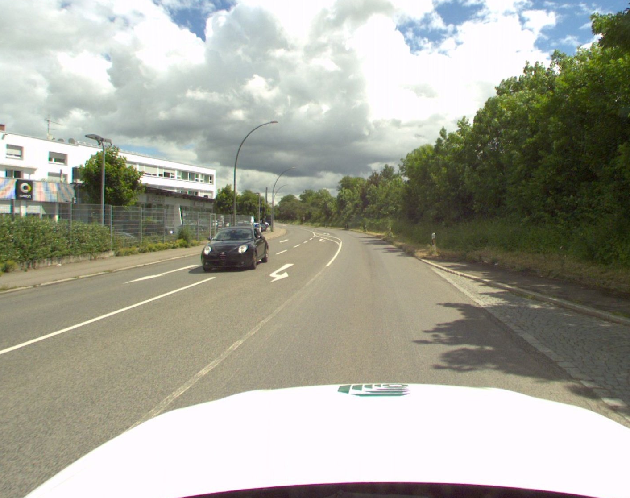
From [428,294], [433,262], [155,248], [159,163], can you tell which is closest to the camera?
[428,294]

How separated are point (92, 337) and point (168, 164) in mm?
69340

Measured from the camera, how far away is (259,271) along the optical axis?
1391 centimetres

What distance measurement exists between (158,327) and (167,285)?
489 cm

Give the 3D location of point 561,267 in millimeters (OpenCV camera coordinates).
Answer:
(6665, 514, 10936)

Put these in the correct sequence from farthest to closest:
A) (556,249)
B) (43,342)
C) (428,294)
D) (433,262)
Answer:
(433,262) > (556,249) > (428,294) > (43,342)

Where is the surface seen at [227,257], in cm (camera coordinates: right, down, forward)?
(-268, 23, 1429)

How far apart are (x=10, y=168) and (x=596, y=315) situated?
188 feet

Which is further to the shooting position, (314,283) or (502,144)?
(502,144)

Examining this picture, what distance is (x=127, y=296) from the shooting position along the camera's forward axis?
995 centimetres

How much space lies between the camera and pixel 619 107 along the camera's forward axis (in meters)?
10.1

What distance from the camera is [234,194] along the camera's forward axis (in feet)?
147

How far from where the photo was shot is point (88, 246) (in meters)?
17.7

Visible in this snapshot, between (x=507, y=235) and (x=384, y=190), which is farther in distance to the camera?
(x=384, y=190)

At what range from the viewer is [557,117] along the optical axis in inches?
512

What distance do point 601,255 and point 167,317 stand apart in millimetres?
10130

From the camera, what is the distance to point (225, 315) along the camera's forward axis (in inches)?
295

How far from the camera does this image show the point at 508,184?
17.6m

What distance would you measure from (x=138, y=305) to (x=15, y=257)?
8.03m

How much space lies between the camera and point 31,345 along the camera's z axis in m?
6.10

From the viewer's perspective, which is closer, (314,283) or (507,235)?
(314,283)

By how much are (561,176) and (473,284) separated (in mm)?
6287

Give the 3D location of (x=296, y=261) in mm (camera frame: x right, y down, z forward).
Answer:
(-621, 452, 17352)
